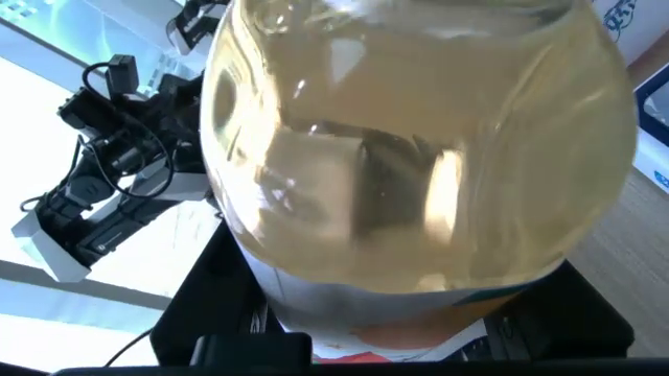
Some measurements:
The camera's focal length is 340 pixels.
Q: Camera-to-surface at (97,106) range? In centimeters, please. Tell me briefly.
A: Roughly 44.9 cm.
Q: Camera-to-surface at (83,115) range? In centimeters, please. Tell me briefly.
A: Roughly 44.6 cm.
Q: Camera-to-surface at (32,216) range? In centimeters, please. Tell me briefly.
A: Roughly 51.6 cm.
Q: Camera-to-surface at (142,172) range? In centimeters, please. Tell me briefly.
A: Roughly 50.7 cm.
